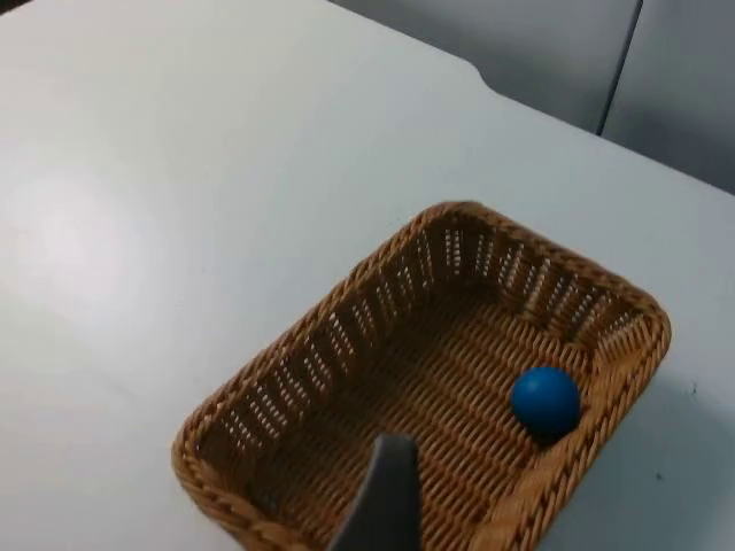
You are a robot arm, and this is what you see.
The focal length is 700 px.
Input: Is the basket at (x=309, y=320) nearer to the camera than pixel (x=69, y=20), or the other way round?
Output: The basket at (x=309, y=320), by the look of it.
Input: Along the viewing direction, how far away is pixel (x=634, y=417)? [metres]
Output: 0.489 m from the camera.
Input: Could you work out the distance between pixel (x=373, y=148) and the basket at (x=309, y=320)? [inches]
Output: Just about 10.4 in.
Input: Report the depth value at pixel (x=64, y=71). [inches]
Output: Depth: 29.3 in.
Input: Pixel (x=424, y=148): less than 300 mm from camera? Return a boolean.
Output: False
